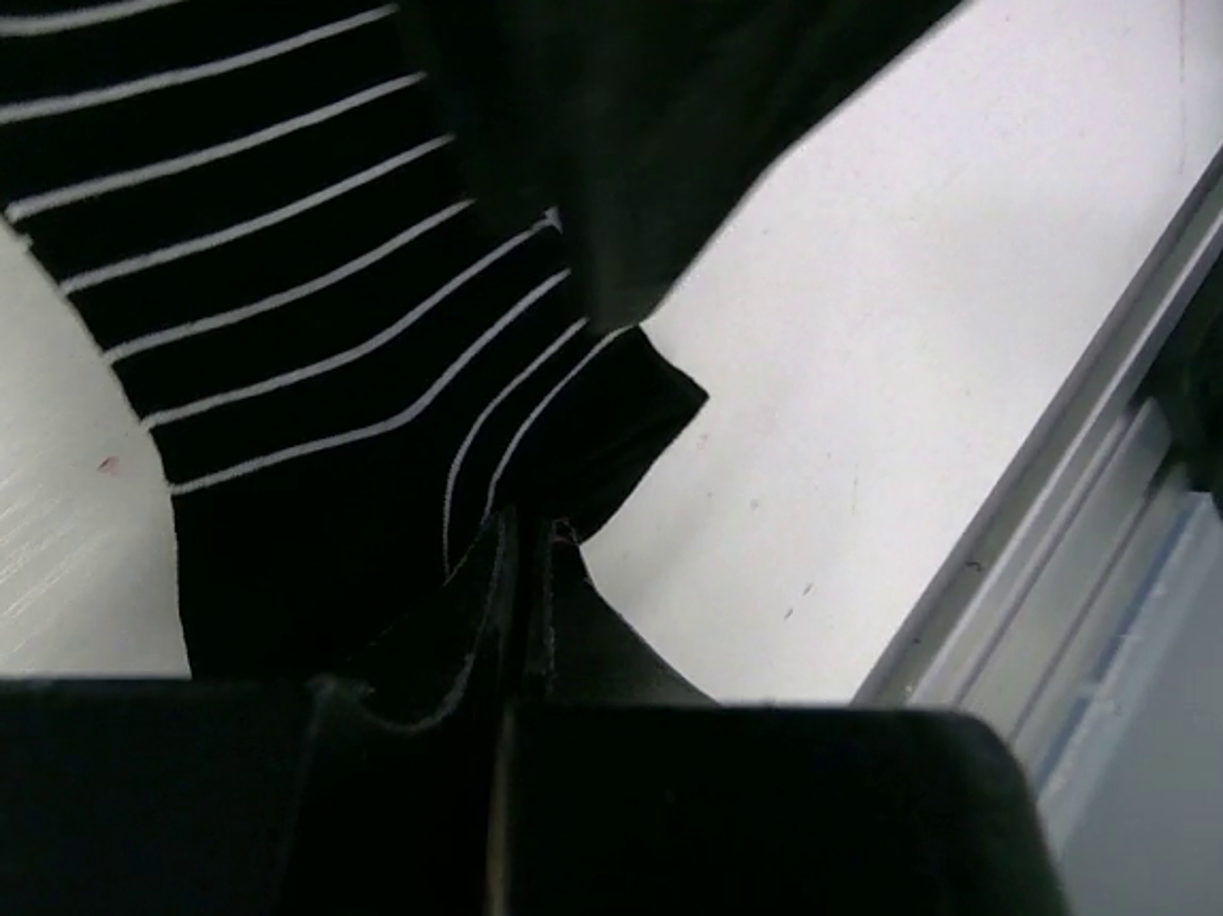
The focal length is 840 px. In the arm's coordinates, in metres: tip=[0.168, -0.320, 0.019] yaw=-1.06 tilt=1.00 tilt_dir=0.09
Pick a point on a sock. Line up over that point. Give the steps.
Sock: at (190, 105)
Going straight down, the gripper lands at: (510, 529)
Gap right in the picture ≈ -0.056 m
Gap up in the picture ≈ 0.068 m
Picture right, in the arm's axes = (cos(yaw), sin(yaw)) = (cos(-1.06), sin(-1.06)) = (0.489, -0.872)
Picture up, in the arm's axes = (-sin(yaw), cos(yaw)) = (0.872, 0.489)
Move = gap right × picture right + gap up × picture up = -0.056 × (0.489, -0.872) + 0.068 × (0.872, 0.489) = (0.032, 0.082) m
New position = tip + move = (0.168, -0.320) + (0.032, 0.082) = (0.200, -0.238) m
Distance to move = √(0.032² + 0.082²) = 0.088 m
Lined up already (within 0.02 m)? 0.088 ≥ 0.02, so no
